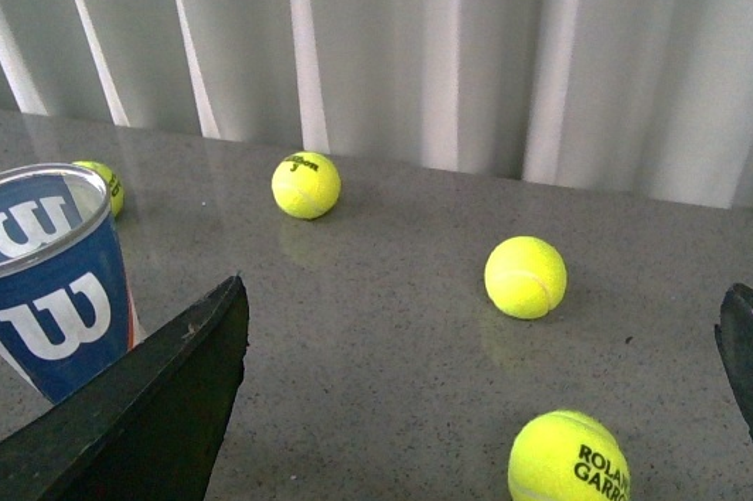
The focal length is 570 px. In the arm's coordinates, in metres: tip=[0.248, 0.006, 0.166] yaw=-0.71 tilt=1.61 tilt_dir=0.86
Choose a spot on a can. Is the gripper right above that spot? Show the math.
Can: at (53, 276)
Going straight down, the gripper lands: below the picture
Offset right in the picture ≈ -0.161 m
Offset up in the picture ≈ 0.100 m
Picture right, in the arm's axes = (cos(yaw), sin(yaw)) = (cos(-0.71), sin(-0.71)) = (0.758, -0.652)
Picture up, in the arm's axes = (-sin(yaw), cos(yaw)) = (0.652, 0.758)
Move = offset right × picture right + offset up × picture up = -0.161 × (0.758, -0.652) + 0.100 × (0.652, 0.758) = (-0.057, 0.181) m
Target = tip + move = (0.248, 0.006) + (-0.057, 0.181) = (0.191, 0.187) m
Length of the move = √((-0.057)² + 0.181²) = 0.190 m
Lined up (within 0.02 m)? 0.190 ≥ 0.02, so no
